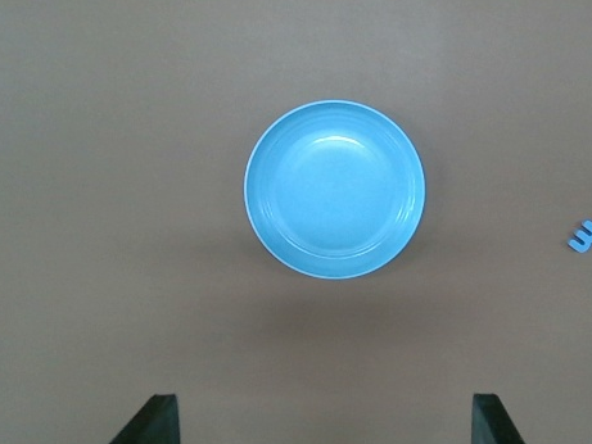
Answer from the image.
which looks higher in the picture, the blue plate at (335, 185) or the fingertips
In the picture, the blue plate at (335, 185) appears higher than the fingertips.
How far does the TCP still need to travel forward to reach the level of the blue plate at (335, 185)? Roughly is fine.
That'd be 16in.
